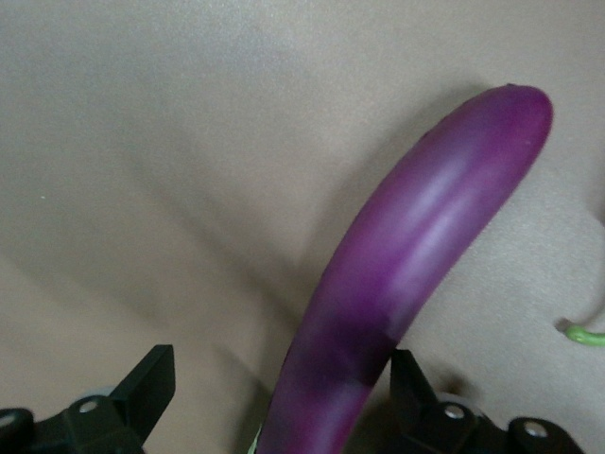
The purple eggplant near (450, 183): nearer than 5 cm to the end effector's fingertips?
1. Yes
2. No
2.
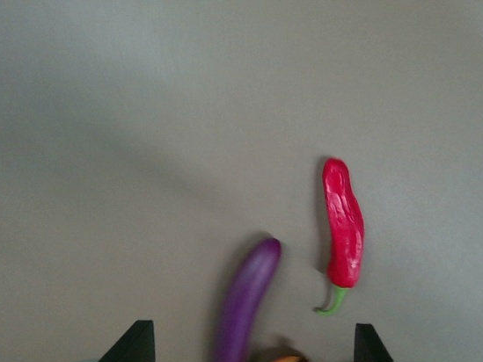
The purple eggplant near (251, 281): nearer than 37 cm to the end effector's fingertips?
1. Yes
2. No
1.
